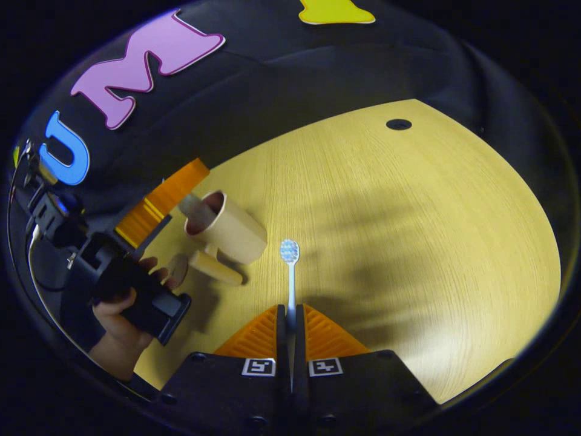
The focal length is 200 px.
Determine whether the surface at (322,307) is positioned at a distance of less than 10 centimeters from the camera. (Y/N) N
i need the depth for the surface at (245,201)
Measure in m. Approximately 0.355 meters.
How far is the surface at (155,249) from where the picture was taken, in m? Looks like 0.429 meters.
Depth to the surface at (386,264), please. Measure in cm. I'd say 18.2 centimeters.
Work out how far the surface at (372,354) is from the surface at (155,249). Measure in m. It's about 0.546 meters.
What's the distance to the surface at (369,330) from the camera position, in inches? About 5.8 inches from the camera.
